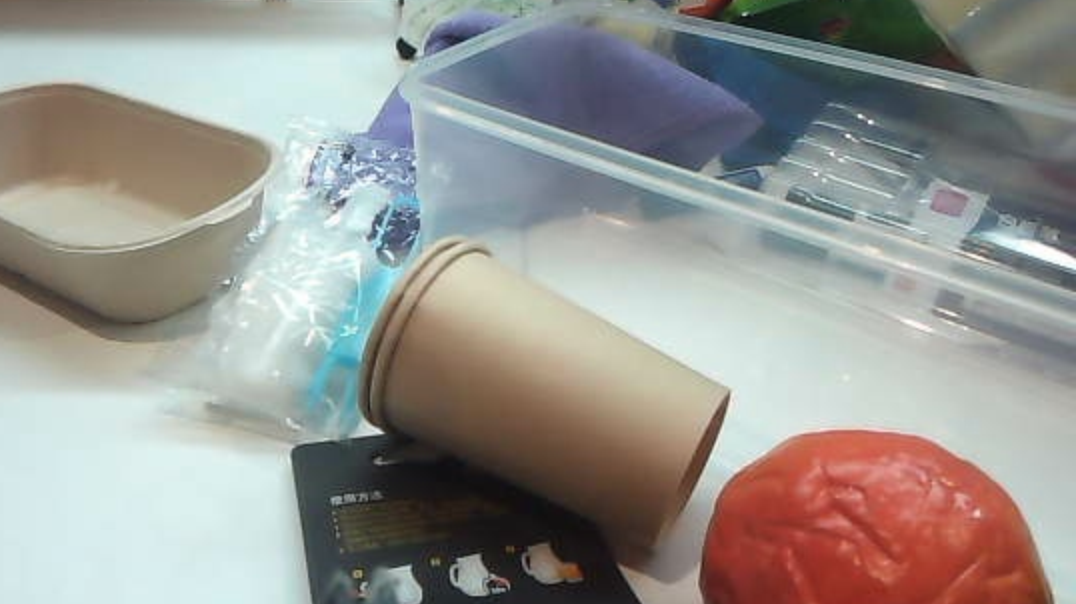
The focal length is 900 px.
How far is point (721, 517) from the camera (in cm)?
22.8
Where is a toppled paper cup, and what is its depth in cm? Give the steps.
Position in the image: (547, 391)
Endpoints: (511, 483), (601, 318)
Size in pixels = sqrt((601 - 511)^2 + (483 - 318)^2) = 188 px
Physical size ≈ 5.9 cm
Distance from the camera = focal length * physical size / size in pixels = 900 * 5.9 / 188 = 28.2 cm
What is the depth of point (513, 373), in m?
0.27
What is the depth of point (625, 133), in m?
0.43
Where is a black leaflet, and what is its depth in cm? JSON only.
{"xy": [485, 599], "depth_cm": 25.8}
